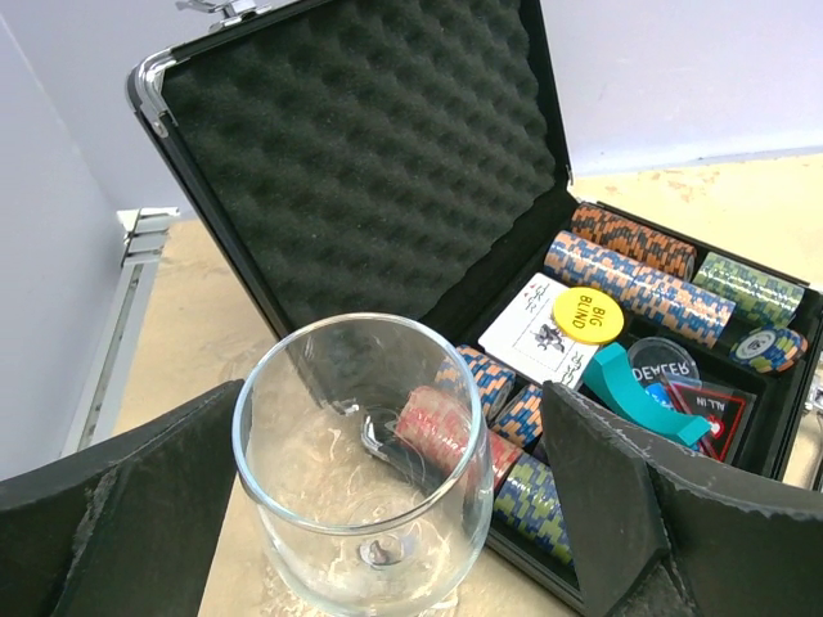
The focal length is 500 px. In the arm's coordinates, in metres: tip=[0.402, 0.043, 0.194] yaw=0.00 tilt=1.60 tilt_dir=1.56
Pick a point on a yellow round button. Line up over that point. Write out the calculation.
Yellow round button: pixel (589, 318)
Spot straight below the gripper: (418, 575)
Error right in the picture ≈ 0.126 m
Error up in the picture ≈ 0.157 m
Picture right, in the arm's axes = (cos(yaw), sin(yaw)) = (cos(0.00), sin(0.00)) = (1.000, 0.000)
Picture up, in the arm's axes = (-sin(yaw), cos(yaw)) = (0.000, 1.000)
Move = error right × picture right + error up × picture up = 0.126 × (1.000, 0.000) + 0.157 × (0.000, 1.000) = (0.126, 0.157) m
New position = tip + move = (0.402, 0.043) + (0.126, 0.157) = (0.528, 0.200) m
Distance to move = √(0.126² + 0.157²) = 0.201 m
Lined up before moving (within 0.02 m)? 0.201 ≥ 0.02, so no
